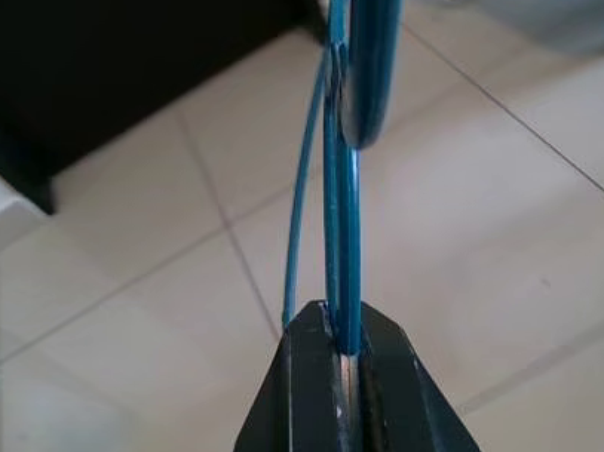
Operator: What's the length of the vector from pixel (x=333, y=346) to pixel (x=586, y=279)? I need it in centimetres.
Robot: 87.4 centimetres
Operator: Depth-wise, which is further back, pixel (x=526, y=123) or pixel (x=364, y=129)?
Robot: pixel (x=526, y=123)
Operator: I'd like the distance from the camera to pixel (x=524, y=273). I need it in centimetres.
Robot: 89.3 centimetres
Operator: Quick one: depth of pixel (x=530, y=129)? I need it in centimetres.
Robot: 105.0 centimetres
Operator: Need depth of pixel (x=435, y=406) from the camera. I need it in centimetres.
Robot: 7.6 centimetres
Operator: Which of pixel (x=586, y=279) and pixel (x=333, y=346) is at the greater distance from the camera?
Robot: pixel (x=586, y=279)
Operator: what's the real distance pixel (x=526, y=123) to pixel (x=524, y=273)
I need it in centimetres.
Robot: 30.7 centimetres
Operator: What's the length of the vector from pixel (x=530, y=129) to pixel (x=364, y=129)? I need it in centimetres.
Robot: 106.5 centimetres
